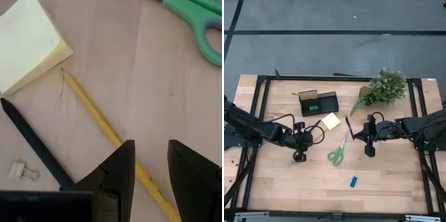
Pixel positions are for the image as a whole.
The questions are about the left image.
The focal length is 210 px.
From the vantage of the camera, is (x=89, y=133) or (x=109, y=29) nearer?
(x=89, y=133)

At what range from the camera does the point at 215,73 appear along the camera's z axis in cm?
17.7

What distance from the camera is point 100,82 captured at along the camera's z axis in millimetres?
197

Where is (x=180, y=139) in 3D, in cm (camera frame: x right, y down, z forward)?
(5.8, 2.3, 17.0)

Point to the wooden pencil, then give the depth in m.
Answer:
(102,124), 0.182 m

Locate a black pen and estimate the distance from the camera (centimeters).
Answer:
(33, 144), 19.0 centimeters

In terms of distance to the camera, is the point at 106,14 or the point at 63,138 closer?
the point at 63,138

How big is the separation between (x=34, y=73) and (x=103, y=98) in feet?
0.234

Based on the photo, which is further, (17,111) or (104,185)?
(17,111)

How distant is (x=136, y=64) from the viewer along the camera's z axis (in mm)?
194

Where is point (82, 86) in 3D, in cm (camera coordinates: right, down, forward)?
(-2.6, -2.3, 20.0)

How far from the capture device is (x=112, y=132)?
0.179m

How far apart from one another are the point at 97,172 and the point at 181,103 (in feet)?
0.420

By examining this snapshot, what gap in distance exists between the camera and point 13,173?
0.632 ft

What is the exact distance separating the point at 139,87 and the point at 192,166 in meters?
0.123

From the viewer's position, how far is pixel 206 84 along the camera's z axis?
17.6 centimetres

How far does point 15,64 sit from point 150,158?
152mm

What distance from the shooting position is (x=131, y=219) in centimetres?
16.3

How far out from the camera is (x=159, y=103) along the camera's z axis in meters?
0.181
